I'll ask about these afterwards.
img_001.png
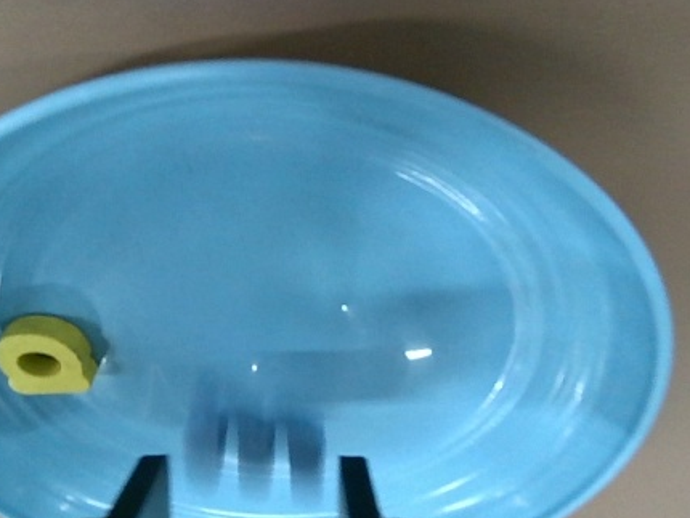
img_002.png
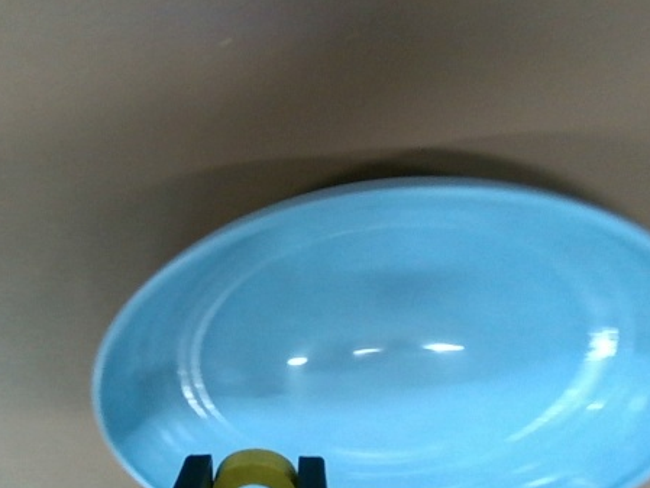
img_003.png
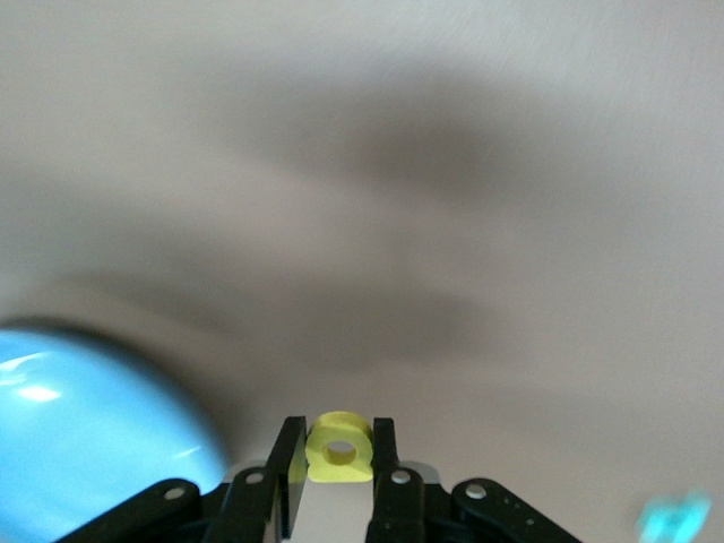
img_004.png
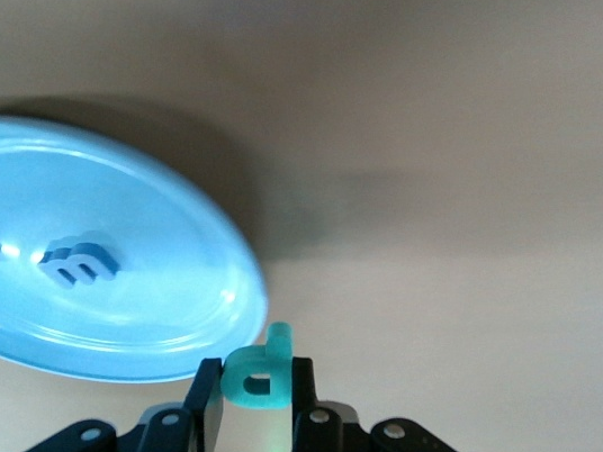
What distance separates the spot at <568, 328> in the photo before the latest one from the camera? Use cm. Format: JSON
{"result_cm": 20.8}
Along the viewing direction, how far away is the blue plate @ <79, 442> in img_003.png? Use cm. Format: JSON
{"result_cm": 28.2}
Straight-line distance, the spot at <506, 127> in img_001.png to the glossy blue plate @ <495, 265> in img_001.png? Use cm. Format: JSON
{"result_cm": 4.9}
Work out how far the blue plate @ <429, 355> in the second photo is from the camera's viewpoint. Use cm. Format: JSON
{"result_cm": 19.2}
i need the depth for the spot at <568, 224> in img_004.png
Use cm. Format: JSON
{"result_cm": 21.5}
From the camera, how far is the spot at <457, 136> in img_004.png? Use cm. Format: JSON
{"result_cm": 18.0}
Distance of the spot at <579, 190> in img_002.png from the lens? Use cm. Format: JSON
{"result_cm": 15.8}
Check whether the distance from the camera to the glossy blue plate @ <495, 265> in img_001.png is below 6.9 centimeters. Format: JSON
{"result": false}
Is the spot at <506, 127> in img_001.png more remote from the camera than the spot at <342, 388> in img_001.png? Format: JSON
{"result": false}
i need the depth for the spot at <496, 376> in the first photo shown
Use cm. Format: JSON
{"result_cm": 17.9}
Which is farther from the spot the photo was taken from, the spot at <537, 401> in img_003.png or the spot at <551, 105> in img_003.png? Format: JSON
{"result": "spot at <537, 401> in img_003.png"}
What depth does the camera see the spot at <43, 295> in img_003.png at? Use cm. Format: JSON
{"result_cm": 23.7}
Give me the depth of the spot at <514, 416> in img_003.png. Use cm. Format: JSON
{"result_cm": 23.7}
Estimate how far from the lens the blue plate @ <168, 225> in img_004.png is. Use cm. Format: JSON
{"result_cm": 21.0}
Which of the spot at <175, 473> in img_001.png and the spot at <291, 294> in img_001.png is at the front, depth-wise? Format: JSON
{"result": "spot at <291, 294> in img_001.png"}
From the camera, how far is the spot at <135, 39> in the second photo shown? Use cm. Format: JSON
{"result_cm": 12.7}
